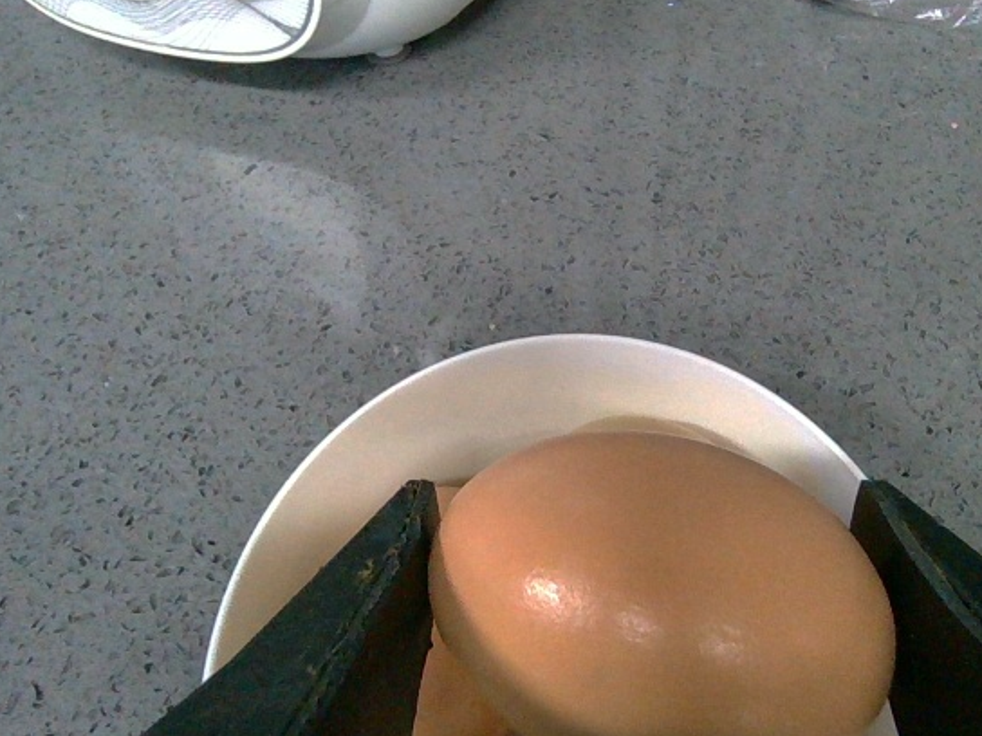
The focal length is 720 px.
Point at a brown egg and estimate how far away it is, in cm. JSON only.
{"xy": [650, 601], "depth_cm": 7.6}
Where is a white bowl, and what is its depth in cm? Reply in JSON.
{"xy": [493, 399], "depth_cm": 15.0}
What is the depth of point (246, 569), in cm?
12.3
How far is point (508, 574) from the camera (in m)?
0.08
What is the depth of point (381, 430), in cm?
14.0
